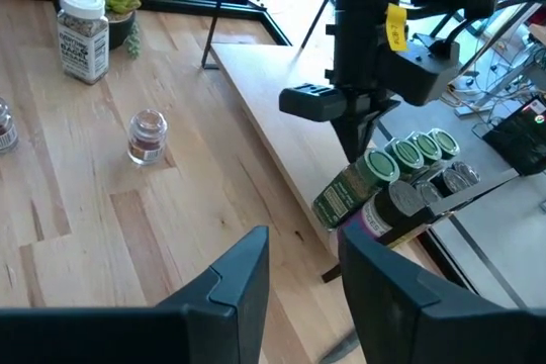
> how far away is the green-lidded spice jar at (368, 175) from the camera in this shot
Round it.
Around 33 centimeters
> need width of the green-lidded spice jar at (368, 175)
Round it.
Around 4 centimeters
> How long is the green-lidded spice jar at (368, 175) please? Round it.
Around 11 centimeters
